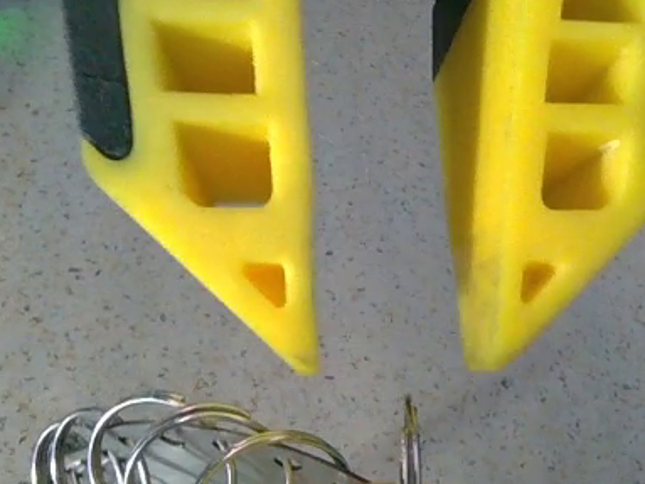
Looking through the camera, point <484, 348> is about 8.7 cm away.
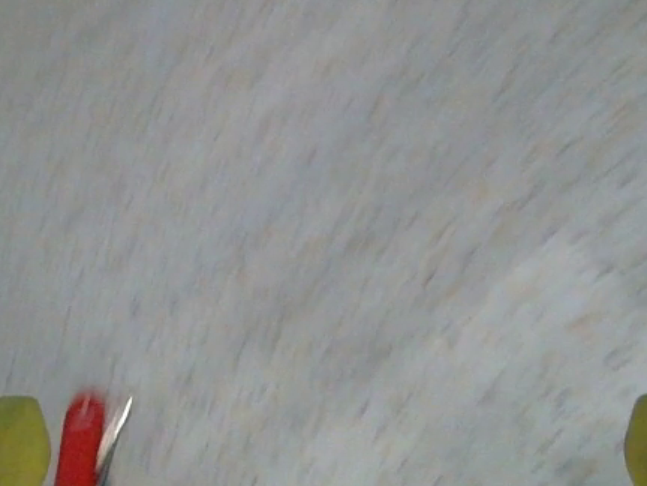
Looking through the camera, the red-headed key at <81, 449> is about 26.5 cm away.
